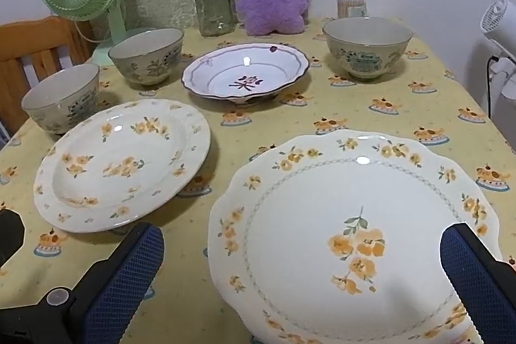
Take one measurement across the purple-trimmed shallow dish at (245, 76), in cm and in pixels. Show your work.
Physical size ≈ 17.4 cm
Opposite edges: (184, 85), (307, 59)
Size in pixels = √((307 - 184)² + (85 - 59)²) = 126 px
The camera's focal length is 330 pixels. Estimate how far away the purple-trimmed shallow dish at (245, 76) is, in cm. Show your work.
Depth = focal length · physical size / size in pixels = 330 · 17.4 / 126 = 45.6 cm
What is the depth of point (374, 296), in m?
0.205
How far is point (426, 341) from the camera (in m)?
0.154
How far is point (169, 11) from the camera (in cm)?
71.6
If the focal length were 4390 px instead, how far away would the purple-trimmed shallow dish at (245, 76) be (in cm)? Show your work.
Depth = focal length · physical size / size in pixels = 4390 · 17.4 / 126 = 606.2 cm
